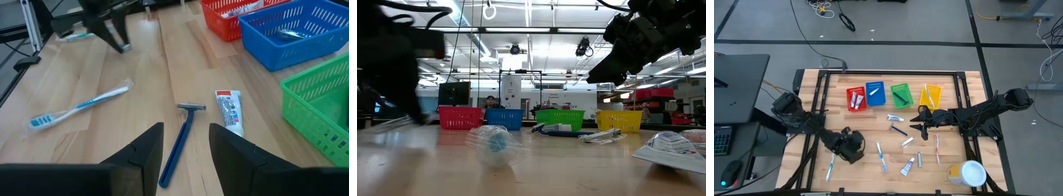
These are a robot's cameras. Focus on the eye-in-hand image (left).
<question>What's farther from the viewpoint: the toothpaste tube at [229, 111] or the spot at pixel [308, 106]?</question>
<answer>toothpaste tube at [229, 111]</answer>
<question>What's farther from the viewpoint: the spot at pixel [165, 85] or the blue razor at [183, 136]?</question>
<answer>spot at pixel [165, 85]</answer>
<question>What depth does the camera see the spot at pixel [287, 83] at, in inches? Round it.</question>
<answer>8</answer>
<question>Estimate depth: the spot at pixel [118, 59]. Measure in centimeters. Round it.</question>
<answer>39</answer>
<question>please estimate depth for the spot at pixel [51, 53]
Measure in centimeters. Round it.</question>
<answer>45</answer>
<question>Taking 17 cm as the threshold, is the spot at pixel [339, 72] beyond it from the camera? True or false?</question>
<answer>true</answer>
